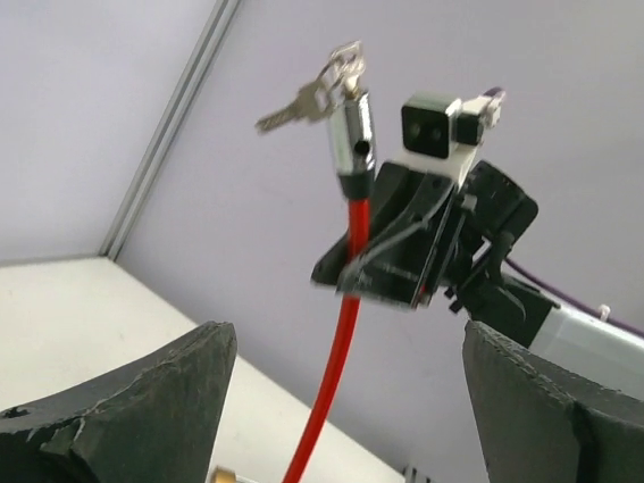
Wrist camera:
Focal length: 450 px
**Question:** With 30 cm more along my pointing direction, would I still be short of the silver key located at x=314, y=105? Write 1 for yes and 0 for no.
**Answer:** 0

**Question:** Estimate the left/right move needed to align the gripper with the silver key located at x=314, y=105. Round it.
**Answer:** Something like 2 cm left.

